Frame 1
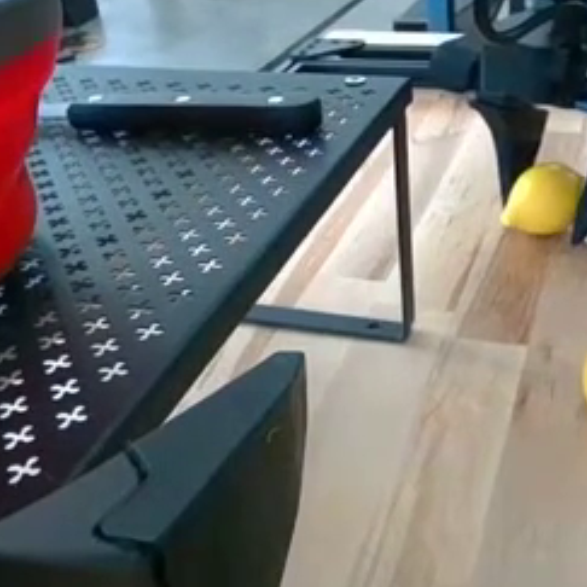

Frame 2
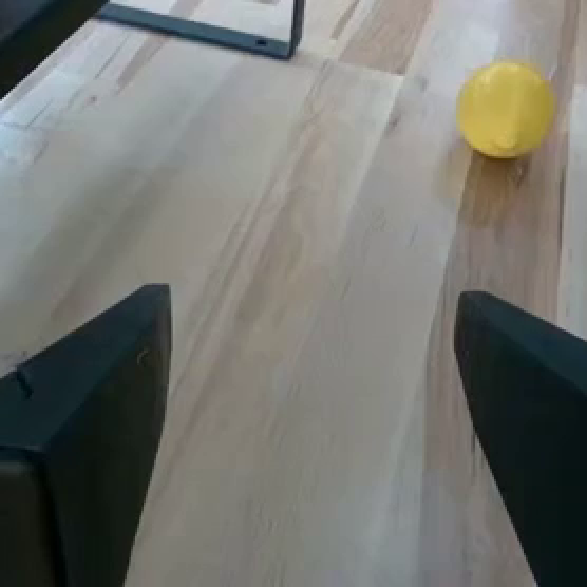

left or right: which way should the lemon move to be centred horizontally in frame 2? left
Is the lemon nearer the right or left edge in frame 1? right
